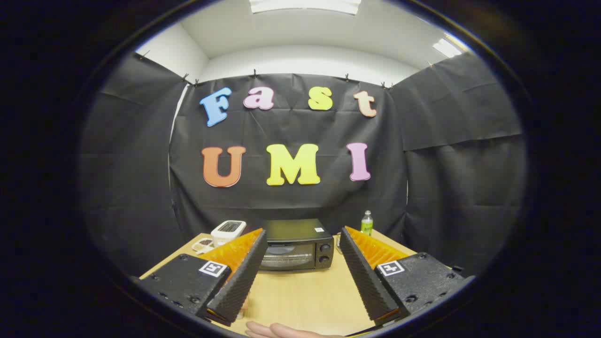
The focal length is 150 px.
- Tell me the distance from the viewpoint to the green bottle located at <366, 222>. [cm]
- 70.3 cm
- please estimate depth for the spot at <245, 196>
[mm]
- 947 mm
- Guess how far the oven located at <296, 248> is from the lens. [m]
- 0.473 m
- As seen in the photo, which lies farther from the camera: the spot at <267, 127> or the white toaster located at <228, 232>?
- the spot at <267, 127>
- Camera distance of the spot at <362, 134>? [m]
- 1.087 m
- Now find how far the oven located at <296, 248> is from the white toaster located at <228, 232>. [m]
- 0.315 m
